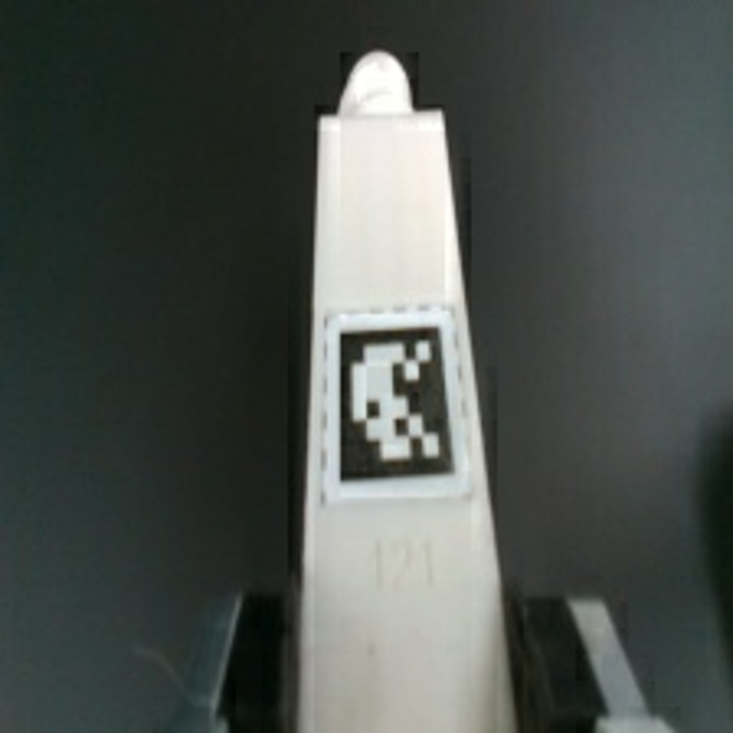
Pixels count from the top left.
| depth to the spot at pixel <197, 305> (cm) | 19.2 |
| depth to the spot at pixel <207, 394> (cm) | 18.8 |
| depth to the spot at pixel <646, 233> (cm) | 20.0 |
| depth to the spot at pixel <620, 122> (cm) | 20.6 |
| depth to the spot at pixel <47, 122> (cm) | 20.0 |
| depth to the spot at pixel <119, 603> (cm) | 17.8 |
